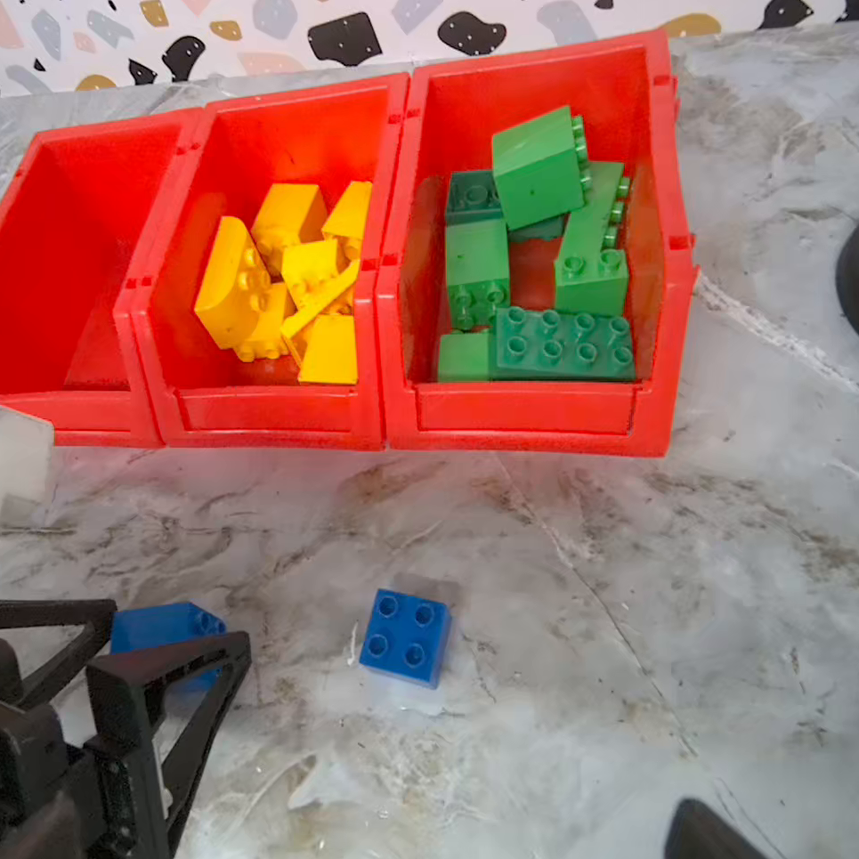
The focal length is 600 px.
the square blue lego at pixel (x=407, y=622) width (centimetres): 3
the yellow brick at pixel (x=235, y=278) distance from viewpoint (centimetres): 32
